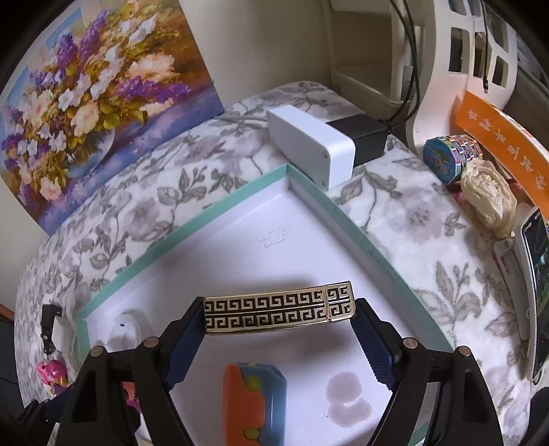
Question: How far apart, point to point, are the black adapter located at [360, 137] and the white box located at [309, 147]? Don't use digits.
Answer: Five centimetres.

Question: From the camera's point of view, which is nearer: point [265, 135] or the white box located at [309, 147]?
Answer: The white box located at [309, 147].

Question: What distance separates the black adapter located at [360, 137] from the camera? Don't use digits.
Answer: Seventeen centimetres.

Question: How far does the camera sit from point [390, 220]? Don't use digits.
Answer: Sixteen centimetres.

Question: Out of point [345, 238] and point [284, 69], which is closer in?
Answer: Point [345, 238].

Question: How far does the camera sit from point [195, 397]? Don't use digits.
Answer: Twelve centimetres.

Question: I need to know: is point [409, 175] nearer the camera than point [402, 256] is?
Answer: No.

